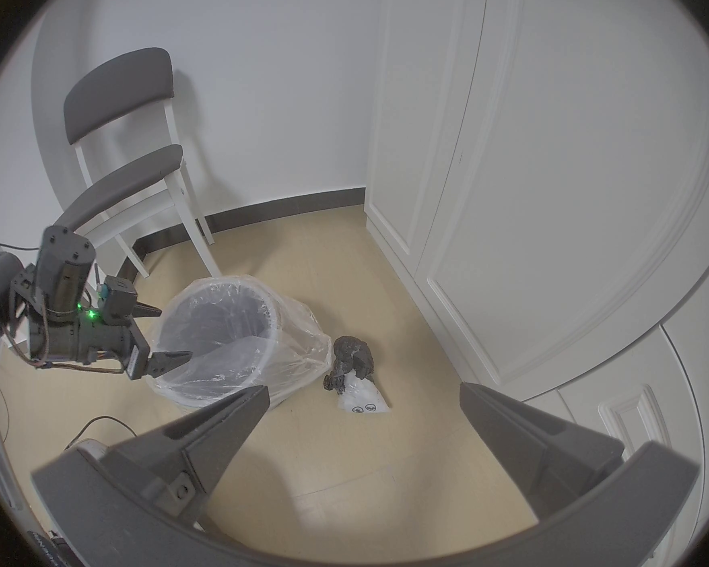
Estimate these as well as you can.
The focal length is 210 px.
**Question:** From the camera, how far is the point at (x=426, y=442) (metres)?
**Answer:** 0.387

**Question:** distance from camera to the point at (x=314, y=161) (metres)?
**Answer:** 0.810

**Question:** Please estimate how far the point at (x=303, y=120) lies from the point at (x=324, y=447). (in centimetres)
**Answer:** 103.3

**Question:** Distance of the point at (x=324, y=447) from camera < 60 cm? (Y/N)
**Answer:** Y

